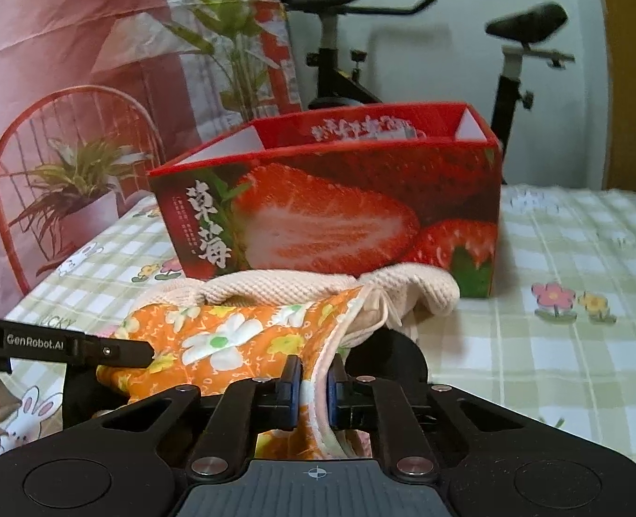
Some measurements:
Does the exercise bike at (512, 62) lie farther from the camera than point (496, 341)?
yes
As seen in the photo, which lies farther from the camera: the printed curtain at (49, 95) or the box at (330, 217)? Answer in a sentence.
Between the printed curtain at (49, 95) and the box at (330, 217), the one lying at greater depth is the printed curtain.
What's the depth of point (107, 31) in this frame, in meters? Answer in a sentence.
Seen from the camera, point (107, 31) lies at a depth of 0.52 m.
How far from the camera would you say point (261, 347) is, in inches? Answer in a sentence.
The distance between the lens and point (261, 347) is 7 in.
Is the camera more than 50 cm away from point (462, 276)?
no
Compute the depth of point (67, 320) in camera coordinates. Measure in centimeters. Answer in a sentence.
Seen from the camera, point (67, 320) lies at a depth of 34 cm.
